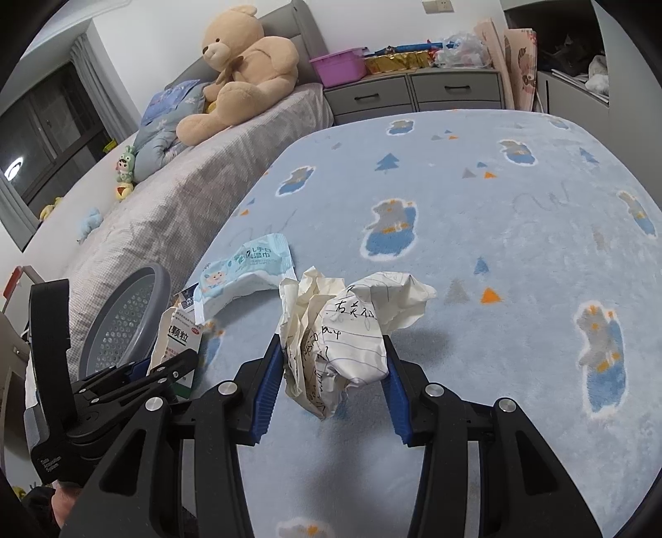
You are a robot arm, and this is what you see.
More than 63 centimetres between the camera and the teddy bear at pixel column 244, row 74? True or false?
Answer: true
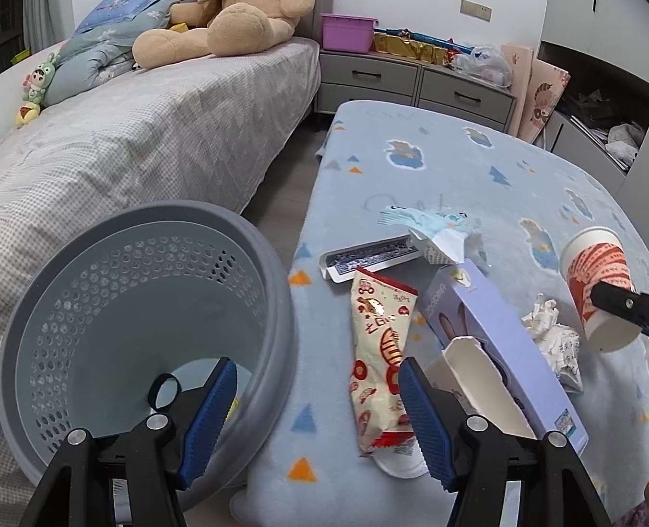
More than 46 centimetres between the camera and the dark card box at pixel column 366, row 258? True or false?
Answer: false
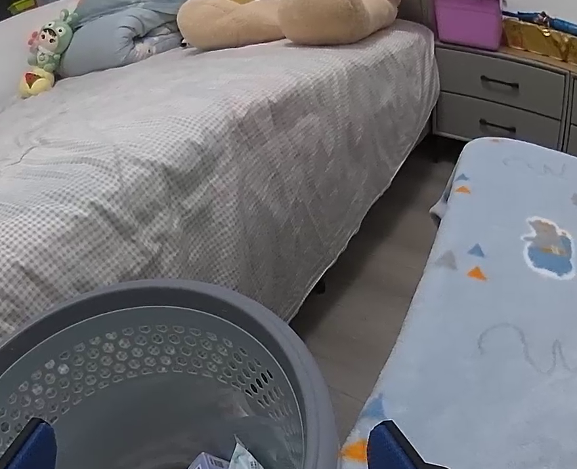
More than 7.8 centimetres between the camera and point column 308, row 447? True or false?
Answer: true
